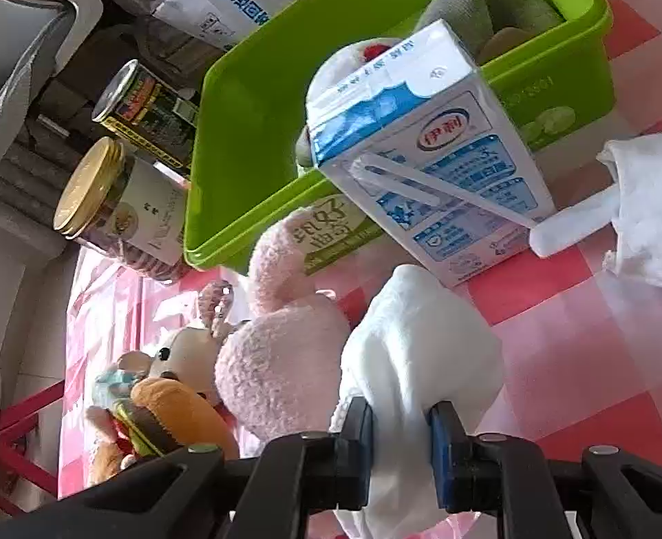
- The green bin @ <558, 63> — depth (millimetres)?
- Maybe 192 millimetres.
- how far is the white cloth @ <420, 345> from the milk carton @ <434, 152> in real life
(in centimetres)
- roughly 7.5 centimetres
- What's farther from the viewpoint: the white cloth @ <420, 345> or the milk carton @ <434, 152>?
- The milk carton is deeper.
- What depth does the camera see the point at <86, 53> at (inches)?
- Maybe 58.7 inches.
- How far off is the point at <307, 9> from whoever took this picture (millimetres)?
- The depth is 351 millimetres.
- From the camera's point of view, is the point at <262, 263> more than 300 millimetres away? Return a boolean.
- false
